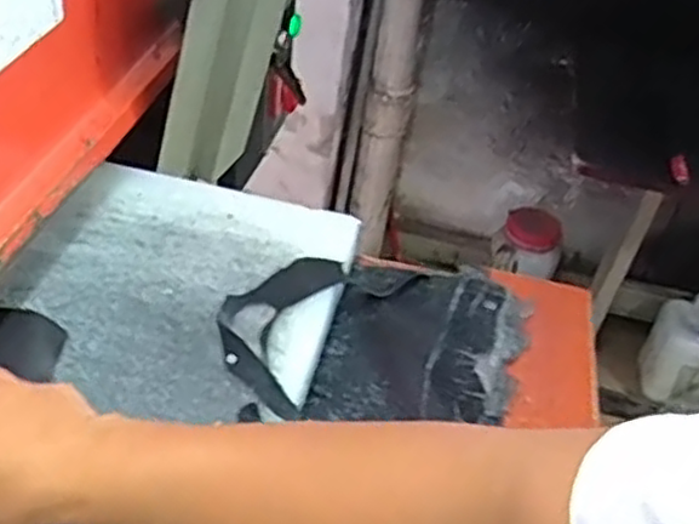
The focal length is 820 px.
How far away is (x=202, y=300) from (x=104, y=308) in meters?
0.076

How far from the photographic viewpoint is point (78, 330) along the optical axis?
1.978 ft

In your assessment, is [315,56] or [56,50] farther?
[315,56]

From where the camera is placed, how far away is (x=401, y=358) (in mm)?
669

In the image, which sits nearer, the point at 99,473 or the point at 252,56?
the point at 99,473

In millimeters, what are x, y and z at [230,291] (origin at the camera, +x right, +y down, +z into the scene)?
(-96, 24, 660)

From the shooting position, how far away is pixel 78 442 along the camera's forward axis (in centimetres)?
39.6

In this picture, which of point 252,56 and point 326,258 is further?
point 252,56

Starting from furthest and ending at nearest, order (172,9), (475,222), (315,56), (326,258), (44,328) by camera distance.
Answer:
(475,222) > (315,56) > (172,9) > (326,258) > (44,328)

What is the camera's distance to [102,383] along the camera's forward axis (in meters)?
0.571

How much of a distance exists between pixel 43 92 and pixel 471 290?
0.393 meters

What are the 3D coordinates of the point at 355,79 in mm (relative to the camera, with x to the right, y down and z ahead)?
(12, -412, 1868)

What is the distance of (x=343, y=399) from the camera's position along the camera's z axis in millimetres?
638

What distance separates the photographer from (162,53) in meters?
0.798

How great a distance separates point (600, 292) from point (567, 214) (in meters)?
0.223

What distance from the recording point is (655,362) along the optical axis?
2011mm

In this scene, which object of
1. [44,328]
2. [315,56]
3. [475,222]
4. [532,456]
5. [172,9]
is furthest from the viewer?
[475,222]

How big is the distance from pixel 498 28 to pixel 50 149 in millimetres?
1400

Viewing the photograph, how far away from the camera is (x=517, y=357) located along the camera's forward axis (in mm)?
672

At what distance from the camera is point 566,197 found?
7.147 feet

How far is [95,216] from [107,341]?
0.156 meters

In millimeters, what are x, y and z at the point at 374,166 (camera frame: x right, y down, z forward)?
(61, -235, 2050)

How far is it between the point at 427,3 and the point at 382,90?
0.213 meters
